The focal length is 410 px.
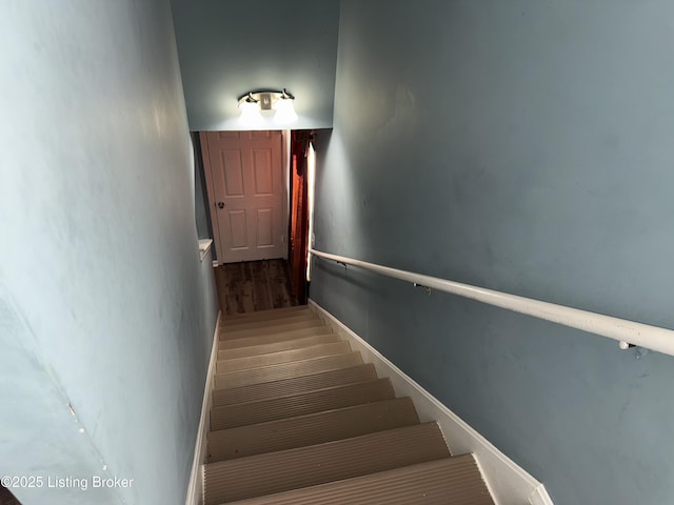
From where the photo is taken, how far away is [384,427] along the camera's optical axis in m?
1.87

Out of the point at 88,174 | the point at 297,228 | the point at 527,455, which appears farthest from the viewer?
the point at 297,228

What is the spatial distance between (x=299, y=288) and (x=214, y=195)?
1637 millimetres

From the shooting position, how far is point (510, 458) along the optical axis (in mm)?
1337

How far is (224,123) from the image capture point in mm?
2932

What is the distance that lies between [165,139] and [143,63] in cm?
42

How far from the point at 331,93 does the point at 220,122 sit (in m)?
0.84

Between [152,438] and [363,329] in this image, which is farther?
[363,329]

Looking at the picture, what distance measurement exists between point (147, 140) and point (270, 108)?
1677mm

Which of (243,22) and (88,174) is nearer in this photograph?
(88,174)

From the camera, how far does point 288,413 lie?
2068 millimetres

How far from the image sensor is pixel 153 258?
124 cm

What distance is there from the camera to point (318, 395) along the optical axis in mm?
2168

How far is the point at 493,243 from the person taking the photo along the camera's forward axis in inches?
50.9

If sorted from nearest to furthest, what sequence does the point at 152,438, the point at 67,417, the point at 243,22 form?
the point at 67,417
the point at 152,438
the point at 243,22

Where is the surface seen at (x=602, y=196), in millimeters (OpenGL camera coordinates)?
(598, 127, -912)

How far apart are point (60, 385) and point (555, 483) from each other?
4.18 feet

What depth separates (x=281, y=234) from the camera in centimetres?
575

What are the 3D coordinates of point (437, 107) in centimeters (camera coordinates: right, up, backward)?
(38, 54, -152)

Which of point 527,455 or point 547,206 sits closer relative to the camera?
point 547,206

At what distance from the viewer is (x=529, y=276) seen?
3.79 feet

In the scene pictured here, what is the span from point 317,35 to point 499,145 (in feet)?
6.61

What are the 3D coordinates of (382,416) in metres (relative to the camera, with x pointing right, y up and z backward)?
(0.22, -0.77, -1.91)
